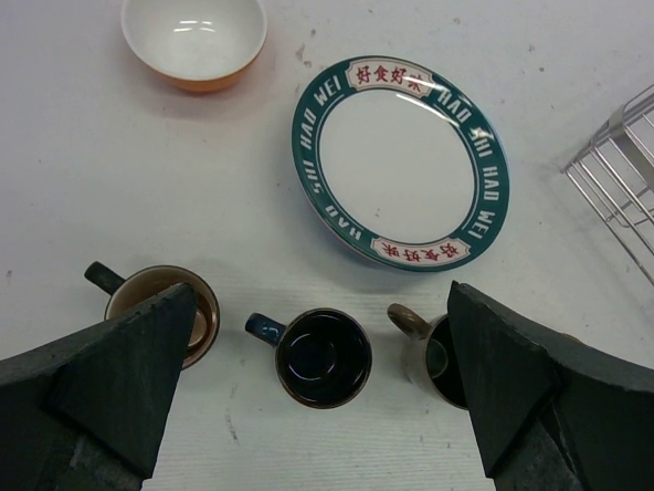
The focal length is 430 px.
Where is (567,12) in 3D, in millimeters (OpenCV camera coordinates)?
(286, -277, 496)

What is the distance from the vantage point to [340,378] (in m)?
0.31

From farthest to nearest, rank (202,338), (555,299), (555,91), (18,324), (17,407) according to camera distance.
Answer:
(555,91)
(555,299)
(18,324)
(202,338)
(17,407)

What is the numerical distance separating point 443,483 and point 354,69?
353 mm

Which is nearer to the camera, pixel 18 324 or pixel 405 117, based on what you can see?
pixel 18 324

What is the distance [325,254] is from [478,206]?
142mm

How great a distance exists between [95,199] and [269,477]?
26.2 cm

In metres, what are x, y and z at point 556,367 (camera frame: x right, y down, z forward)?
(0.042, 0.023, 0.078)

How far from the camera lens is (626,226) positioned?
1.402 feet

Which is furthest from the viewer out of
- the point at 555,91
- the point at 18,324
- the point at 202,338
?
the point at 555,91

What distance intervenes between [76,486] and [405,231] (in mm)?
298

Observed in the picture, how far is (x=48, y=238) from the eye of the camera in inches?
13.69

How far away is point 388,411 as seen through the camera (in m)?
0.35

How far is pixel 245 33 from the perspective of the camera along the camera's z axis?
38.1cm

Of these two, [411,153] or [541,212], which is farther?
[541,212]

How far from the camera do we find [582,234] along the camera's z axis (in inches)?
16.49

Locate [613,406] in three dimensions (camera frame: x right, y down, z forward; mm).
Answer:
(41, 23, 60)

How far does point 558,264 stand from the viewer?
0.41 meters

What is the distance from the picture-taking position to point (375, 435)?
0.35 meters

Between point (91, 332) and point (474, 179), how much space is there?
1.150 feet

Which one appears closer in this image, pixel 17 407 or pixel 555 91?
pixel 17 407

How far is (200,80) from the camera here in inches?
13.55

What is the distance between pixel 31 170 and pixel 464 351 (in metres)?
0.38
